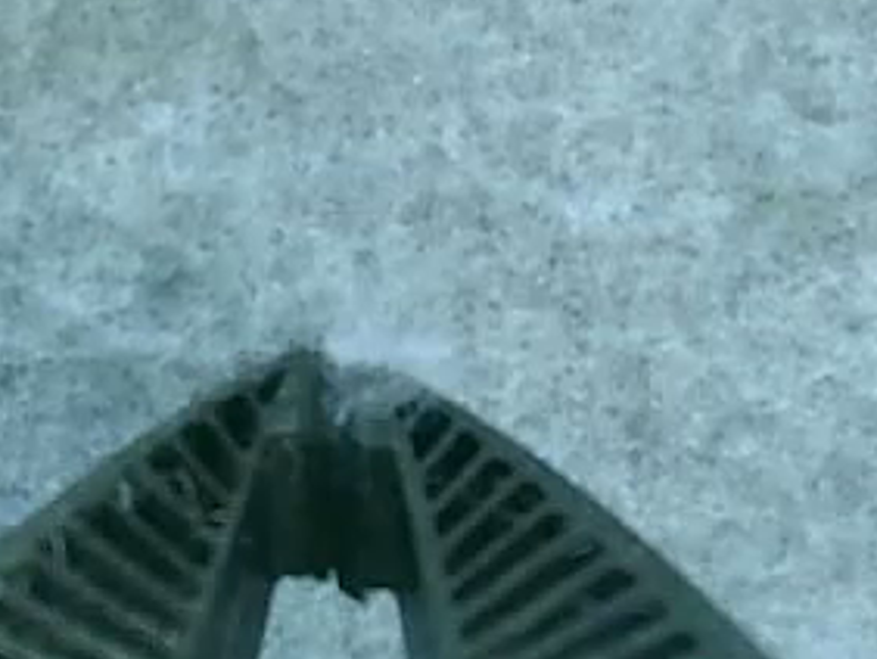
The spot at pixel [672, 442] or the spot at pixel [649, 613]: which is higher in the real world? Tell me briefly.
The spot at pixel [649, 613] is higher.
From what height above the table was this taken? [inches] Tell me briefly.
It's 5.8 inches up.
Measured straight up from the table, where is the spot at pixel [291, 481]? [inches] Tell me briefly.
Its height is 1.2 inches.
